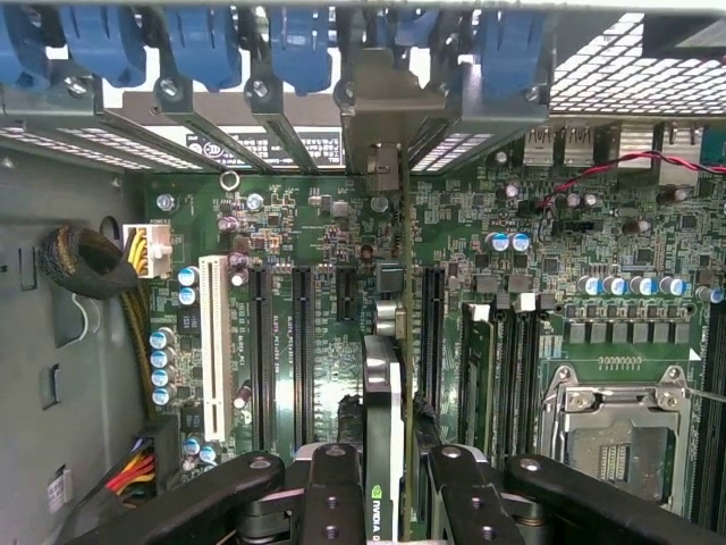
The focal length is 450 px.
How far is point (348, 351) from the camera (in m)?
0.22
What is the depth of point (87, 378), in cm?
17.8
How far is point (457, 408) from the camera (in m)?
0.22
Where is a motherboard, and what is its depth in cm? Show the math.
Location: (563, 318)
Endpoints: (152, 307), (707, 344)
Size in the image = √((707 - 152)² + (344 - 307)²) = 556 px
Physical size ≈ 27.4 cm
Depth = focal length × physical size / size in the image = 450 × 27.4 / 556 = 22.2 cm
